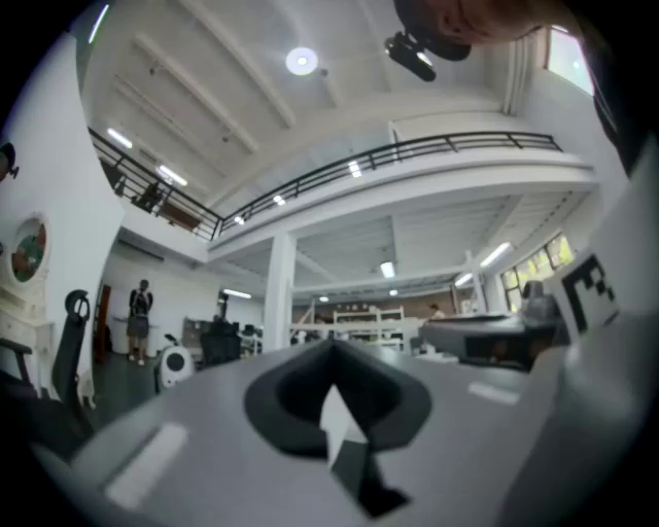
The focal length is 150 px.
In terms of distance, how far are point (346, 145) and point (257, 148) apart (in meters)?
2.798

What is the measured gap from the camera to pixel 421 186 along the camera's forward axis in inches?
54.57

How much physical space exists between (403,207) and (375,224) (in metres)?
0.679

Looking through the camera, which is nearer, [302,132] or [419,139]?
[419,139]

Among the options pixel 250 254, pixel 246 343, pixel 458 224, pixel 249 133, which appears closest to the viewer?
pixel 458 224

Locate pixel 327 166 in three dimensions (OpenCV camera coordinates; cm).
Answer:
(-3.9, -162.1, 234.0)

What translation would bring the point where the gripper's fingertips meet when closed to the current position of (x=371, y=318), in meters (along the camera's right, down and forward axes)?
(1.605, 2.147, 5.692)

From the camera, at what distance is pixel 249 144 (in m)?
3.646

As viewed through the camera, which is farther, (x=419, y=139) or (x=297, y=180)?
(x=297, y=180)

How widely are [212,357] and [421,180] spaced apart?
290.3 centimetres

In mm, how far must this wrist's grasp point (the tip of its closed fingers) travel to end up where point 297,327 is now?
1623

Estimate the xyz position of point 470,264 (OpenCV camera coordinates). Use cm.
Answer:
(125.9, 0.9, 111.7)

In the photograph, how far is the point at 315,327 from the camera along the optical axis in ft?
4.816

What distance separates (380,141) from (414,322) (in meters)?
4.508

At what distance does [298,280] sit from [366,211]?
11.834ft

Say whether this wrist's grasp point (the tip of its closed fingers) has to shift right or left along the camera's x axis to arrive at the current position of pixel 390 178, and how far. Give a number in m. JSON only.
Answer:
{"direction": "right", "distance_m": 0.655}

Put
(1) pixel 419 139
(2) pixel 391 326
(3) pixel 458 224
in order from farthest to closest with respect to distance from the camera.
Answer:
(3) pixel 458 224 > (1) pixel 419 139 > (2) pixel 391 326

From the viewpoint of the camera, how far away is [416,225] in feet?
7.289

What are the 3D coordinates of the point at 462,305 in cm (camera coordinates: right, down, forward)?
(490.5, 156.8, 460.0)

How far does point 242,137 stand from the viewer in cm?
338.1

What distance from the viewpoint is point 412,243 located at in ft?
8.784

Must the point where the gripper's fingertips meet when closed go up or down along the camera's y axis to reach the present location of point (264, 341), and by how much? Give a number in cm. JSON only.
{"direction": "down", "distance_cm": 81.8}

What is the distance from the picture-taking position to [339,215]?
168.9cm

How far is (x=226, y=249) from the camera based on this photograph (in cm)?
257.0

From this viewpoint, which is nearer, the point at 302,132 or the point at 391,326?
the point at 391,326

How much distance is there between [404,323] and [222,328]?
6.178 feet

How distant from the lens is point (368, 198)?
1.605m
